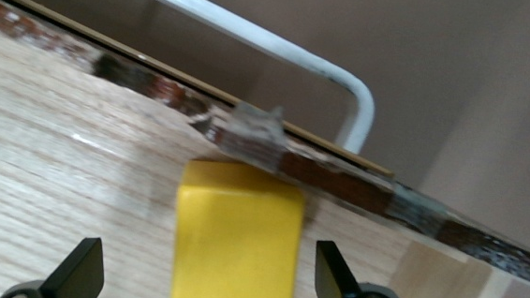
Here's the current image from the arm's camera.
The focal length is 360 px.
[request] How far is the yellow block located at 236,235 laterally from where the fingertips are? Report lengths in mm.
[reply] right by 11 mm
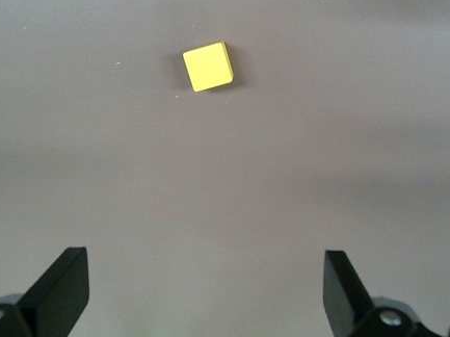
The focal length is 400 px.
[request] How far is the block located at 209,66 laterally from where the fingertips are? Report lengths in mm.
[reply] left by 19 mm
